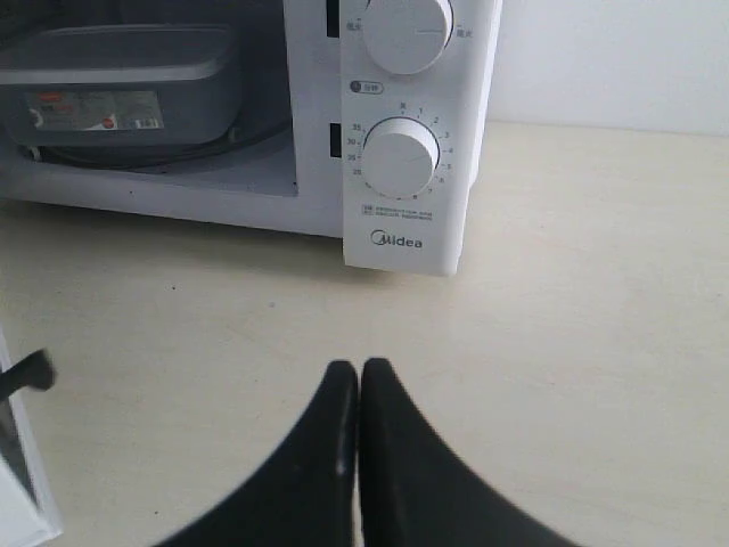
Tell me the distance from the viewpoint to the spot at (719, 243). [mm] 471mm
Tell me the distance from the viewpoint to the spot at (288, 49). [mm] 346mm
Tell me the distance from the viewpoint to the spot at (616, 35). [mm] 602mm
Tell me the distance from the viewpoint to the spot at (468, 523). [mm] 62mm
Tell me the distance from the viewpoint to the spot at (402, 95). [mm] 321mm
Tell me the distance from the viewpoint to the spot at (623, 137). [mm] 642mm
